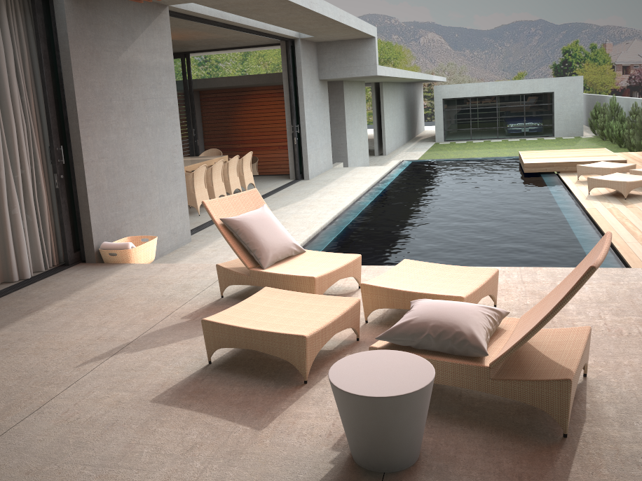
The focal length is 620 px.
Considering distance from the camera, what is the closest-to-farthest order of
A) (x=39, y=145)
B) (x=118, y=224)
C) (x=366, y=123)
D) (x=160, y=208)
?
(x=39, y=145), (x=118, y=224), (x=160, y=208), (x=366, y=123)

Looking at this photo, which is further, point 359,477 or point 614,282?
point 614,282

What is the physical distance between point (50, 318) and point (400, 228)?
16.7ft

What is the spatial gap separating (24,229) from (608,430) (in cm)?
548

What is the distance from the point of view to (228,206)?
5351 mm

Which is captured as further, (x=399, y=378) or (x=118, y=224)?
(x=118, y=224)

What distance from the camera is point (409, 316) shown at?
3.36 m

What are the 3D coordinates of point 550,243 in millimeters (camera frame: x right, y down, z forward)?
(2766, 30, 7489)

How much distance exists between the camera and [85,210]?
6630 mm

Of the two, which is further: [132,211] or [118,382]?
[132,211]

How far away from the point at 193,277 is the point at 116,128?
2.29 metres

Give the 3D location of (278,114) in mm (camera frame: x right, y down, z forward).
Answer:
(-1318, -3917, 18994)

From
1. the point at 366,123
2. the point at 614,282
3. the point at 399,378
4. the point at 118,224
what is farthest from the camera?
the point at 366,123

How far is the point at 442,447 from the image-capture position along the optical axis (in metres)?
2.93

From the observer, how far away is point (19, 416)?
3487 mm

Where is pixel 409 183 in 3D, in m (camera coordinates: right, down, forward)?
(1.88, -1.22, 13.07)

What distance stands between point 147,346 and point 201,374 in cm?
69

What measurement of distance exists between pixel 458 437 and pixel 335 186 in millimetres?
10437

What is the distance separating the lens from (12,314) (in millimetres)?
5214

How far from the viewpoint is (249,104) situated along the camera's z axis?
19155 millimetres

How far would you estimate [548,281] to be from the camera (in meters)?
5.14

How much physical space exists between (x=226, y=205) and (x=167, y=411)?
89.1 inches

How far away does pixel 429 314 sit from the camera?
3334 mm
